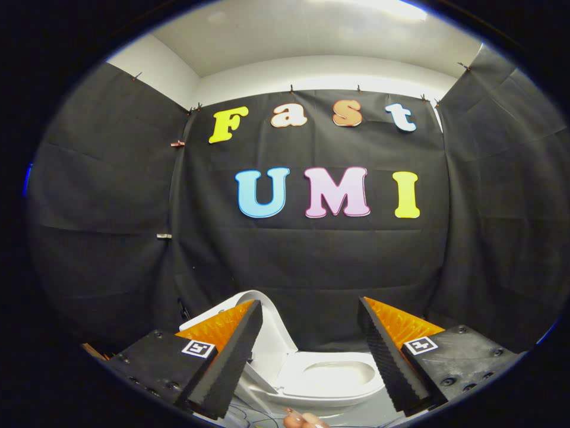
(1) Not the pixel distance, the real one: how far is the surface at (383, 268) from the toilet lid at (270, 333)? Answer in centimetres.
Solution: 67.3 centimetres
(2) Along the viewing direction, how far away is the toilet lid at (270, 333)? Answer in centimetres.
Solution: 55.6 centimetres
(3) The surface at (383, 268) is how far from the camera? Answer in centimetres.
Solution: 88.2 centimetres
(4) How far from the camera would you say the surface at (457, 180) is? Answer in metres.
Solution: 0.818 metres
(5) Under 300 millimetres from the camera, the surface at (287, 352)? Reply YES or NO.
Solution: NO
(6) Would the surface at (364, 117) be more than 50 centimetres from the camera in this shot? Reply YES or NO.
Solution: YES
